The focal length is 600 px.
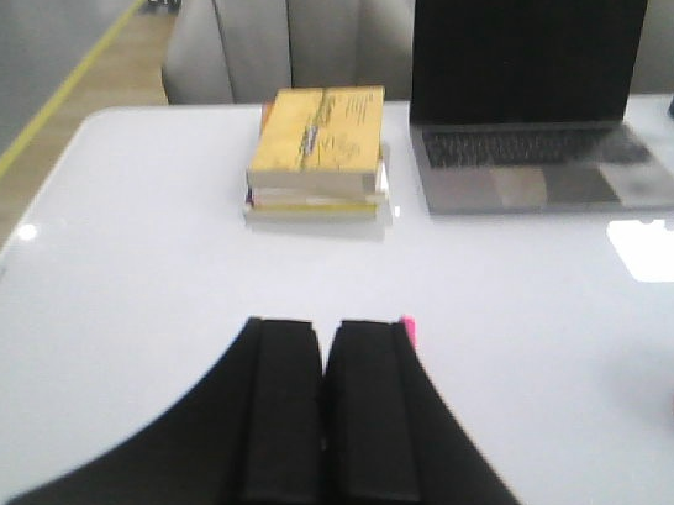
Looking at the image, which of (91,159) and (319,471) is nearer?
(319,471)

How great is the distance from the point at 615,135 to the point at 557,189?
0.169 meters

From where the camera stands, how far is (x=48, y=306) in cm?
59.8

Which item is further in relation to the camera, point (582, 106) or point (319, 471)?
point (582, 106)

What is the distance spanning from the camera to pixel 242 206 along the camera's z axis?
71.8 cm

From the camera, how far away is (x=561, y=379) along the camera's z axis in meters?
0.526

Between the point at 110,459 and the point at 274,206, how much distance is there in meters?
0.618

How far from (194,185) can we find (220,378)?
0.686 m

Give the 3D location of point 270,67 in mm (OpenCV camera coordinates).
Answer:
(-127, -357, 1152)

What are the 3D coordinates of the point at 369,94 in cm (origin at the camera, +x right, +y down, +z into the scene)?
(4.3, -20.8, 79.1)

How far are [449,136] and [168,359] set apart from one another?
18.97 inches

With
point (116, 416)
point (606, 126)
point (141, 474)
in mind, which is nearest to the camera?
point (141, 474)

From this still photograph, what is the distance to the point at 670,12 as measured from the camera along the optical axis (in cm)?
102.9

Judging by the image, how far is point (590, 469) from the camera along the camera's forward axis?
0.466 metres

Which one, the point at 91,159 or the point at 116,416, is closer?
the point at 116,416

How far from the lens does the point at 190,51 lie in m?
1.039

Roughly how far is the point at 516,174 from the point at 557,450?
368 millimetres

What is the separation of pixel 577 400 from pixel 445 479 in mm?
482

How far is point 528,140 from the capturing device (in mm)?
809

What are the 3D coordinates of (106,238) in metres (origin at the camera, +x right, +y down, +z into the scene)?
(-0.258, -0.015, 0.675)

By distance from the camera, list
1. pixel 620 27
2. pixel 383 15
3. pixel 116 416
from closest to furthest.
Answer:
pixel 116 416 < pixel 620 27 < pixel 383 15

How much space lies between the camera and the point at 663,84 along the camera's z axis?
41.05 inches

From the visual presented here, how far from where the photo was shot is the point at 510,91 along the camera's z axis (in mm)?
825
